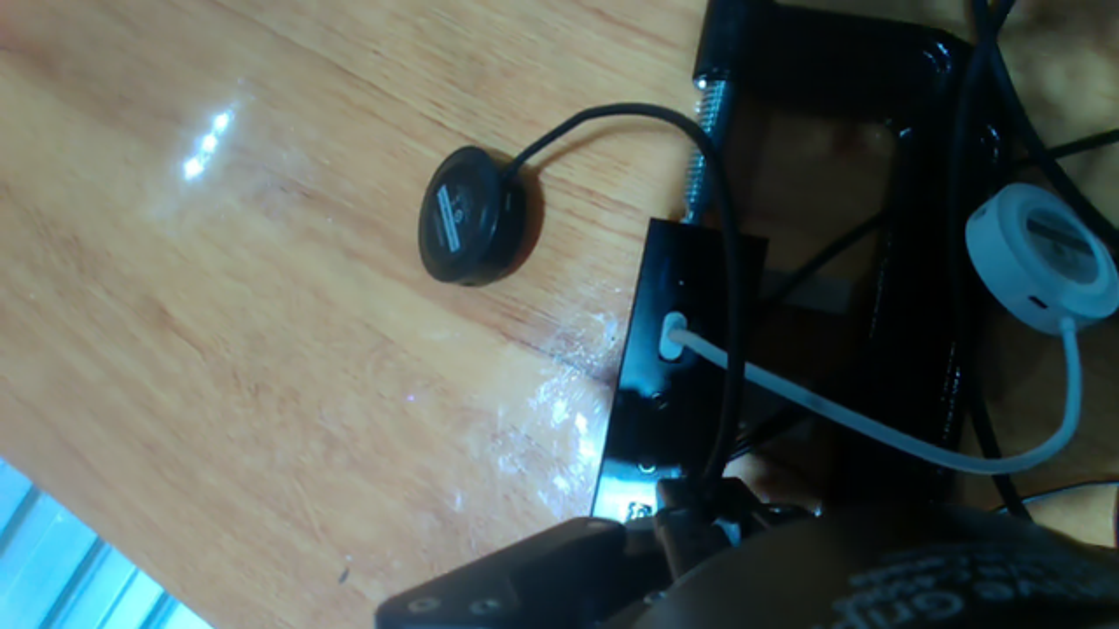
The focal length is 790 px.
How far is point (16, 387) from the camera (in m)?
0.408
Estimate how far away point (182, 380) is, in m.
0.394
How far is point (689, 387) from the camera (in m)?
0.275
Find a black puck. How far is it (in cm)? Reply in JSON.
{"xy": [472, 212], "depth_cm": 33.9}
